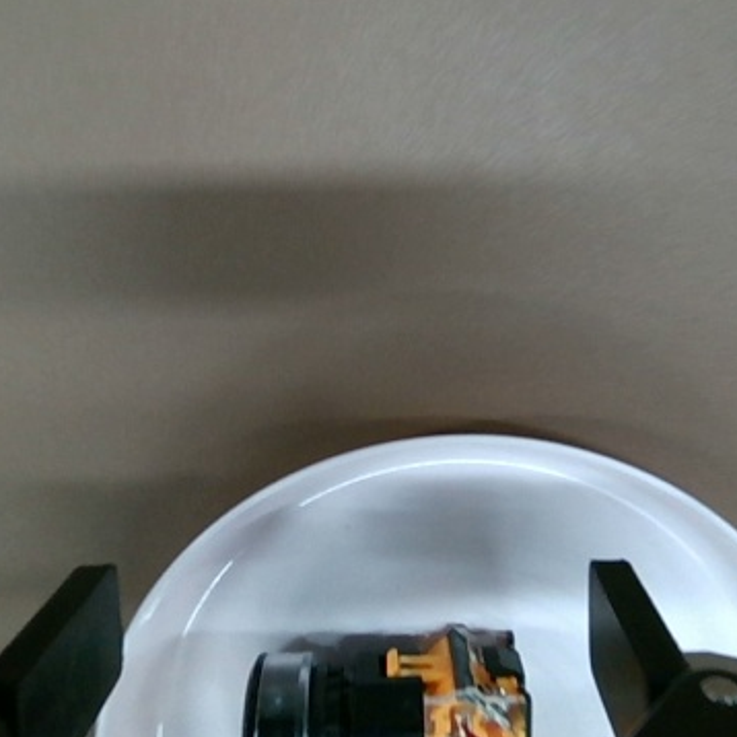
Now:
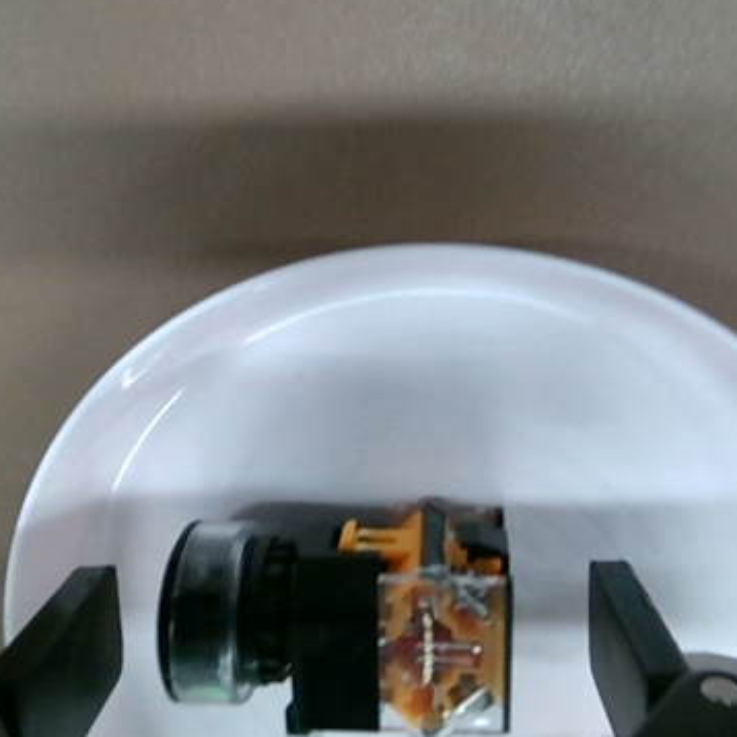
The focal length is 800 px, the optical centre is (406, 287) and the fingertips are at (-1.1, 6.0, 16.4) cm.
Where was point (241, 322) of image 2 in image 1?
[296, 491]
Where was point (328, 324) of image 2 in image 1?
[366, 489]
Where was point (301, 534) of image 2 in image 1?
[352, 662]
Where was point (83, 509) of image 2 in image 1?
[159, 647]
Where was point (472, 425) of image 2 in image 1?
[487, 565]
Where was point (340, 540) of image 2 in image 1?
[387, 667]
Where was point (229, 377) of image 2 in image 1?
[283, 533]
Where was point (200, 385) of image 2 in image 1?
[258, 543]
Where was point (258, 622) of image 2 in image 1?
out of view
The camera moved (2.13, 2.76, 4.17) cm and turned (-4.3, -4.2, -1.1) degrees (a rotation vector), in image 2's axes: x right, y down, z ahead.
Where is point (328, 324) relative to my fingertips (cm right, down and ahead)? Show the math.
In image 1: (366, 489)
Lens distortion: small
With the camera's turn undone = (366, 489) rotated by (4.3, 4.2, 1.1) degrees = (422, 426)
Parallax in y = 426 - 324 = 102 px
Pixels from centre = 426 - 287 = 139 px
Depth = (focal length * move down - pixels from centre * move ahead) / parallax = (800 * 2.76 - 139 * 4.17) / 102 = (2208 - 579.63) / 102 = 1628.37 / 102 = 16.0 cm
Right of the camera = (x - centre x) * depth / focal length = (328 - 406) * 16.0 / 800 = -1.6 cm
Down from the camera = (y - centre y) * depth / focal length = (324 - 287) * 16.0 / 800 = 0.7 cm
Offset = (right, down, depth) - fingertips = (-1.6, 0.7, 16.0) - (-1.1, 6.0, 16.4) = (-0.5, -5.3, -0.4) cm
If I closed now, would that point be between the fingertips? no
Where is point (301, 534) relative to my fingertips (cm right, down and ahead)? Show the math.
In image 1: (352, 662)
Lens distortion: small
With the camera's turn undone = (352, 662) rotated by (4.3, 4.2, 1.1) degrees = (405, 590)
Parallax in x = 405 - 301 = 104 px
Pixels from centre = 405 - 406 = -1 px
Depth = (focal length * move right - pixels from centre * move ahead) / parallax = (800 * 2.13 - (-1) * 4.17) / 104 = (1704 - (-4.17)) / 104 = 1708.17 / 104 = 16.4 cm
Right of the camera = (x - centre x) * depth / focal length = (301 - 406) * 16.4 / 800 = -2.2 cm
Down from the camera = (y - centre y) * depth / focal length = (534 - 287) * 16.4 / 800 = 5.1 cm
Offset = (right, down, depth) - fingertips = (-2.2, 5.1, 16.4) - (-1.1, 6.0, 16.4) = (-1.1, -0.9, 0.0) cm
If I closed now, would that point be between the fingertips? yes
